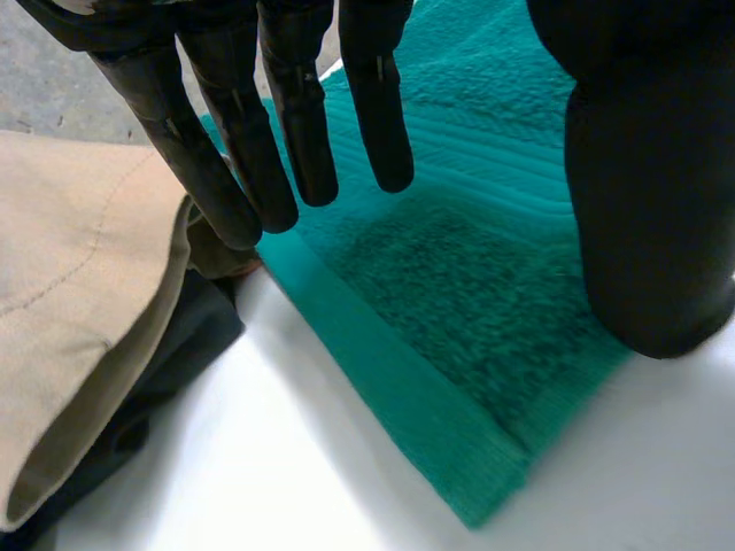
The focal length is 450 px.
Using depth, how far is the spot at pixel 278,462 from the spot at pixel 404,503? In millimetres, please. Leave out the unit.
46

Say whether the spot at pixel 66,156 is located less than 400 mm from the camera that shot this.
yes

Let me know the depth of the spot at pixel 39,142. In millimetres, please. Leave out the unit.
202

What is the depth value of the spot at pixel 141,534? In millimetres, please. Leave out the unit.
150

From the camera, how far is the spot at pixel 404,503? In millimetres, please. Leave out the unit.
109

Compute the depth of the spot at pixel 139,136 in camera coordinates. In millimetres, please. Leave out the unit.
518

